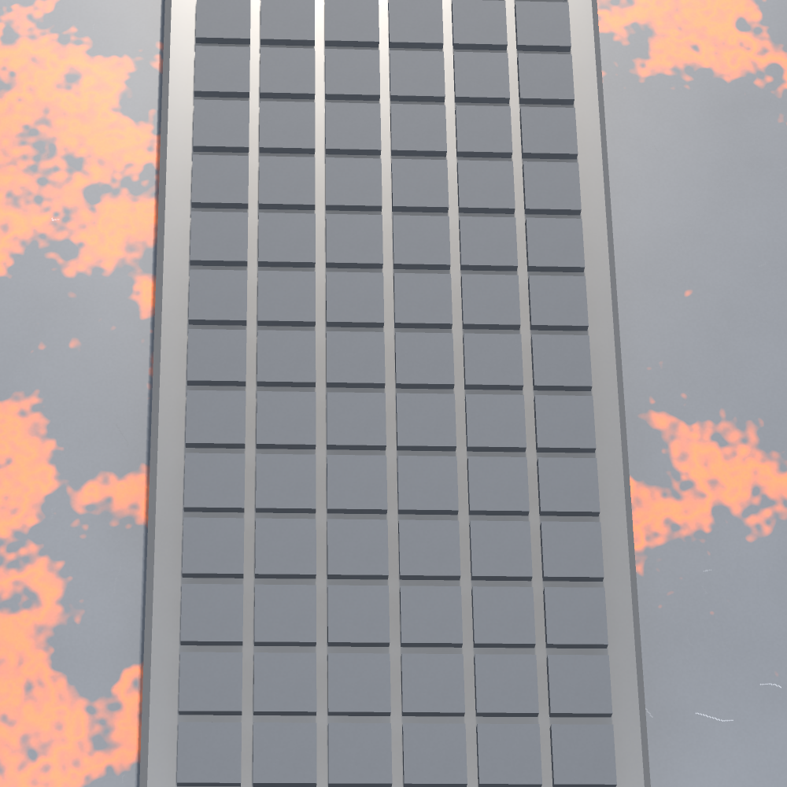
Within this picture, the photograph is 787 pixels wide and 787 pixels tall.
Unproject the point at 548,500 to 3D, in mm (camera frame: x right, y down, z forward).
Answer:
(41, 29, 655)

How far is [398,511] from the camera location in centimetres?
65.2

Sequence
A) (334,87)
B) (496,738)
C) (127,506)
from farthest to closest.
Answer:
(334,87) > (127,506) > (496,738)

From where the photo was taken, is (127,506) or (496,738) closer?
(496,738)

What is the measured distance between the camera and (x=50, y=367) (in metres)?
0.68

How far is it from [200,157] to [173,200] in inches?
0.59

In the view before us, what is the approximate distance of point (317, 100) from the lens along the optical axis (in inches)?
28.09

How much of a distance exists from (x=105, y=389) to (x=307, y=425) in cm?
6.1

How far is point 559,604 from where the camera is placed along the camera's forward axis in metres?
0.64

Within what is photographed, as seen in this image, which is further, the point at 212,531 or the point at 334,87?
the point at 334,87

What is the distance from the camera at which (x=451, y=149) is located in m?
0.71

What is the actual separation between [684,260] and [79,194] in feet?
0.58

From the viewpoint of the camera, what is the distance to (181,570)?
0.64 m

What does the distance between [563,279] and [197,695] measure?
16.0cm

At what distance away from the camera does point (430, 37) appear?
723 millimetres

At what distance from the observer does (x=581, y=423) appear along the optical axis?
0.67 m

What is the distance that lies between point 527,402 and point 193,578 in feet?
0.34

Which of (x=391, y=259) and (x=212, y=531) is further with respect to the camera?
(x=391, y=259)

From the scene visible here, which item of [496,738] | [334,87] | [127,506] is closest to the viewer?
[496,738]

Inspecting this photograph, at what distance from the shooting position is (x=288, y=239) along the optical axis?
2.255ft

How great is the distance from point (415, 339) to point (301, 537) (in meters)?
0.07

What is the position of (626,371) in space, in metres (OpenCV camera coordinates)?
(0.066, -0.006, 0.694)

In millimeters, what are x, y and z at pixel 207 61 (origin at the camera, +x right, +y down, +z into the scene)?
(-54, -97, 714)
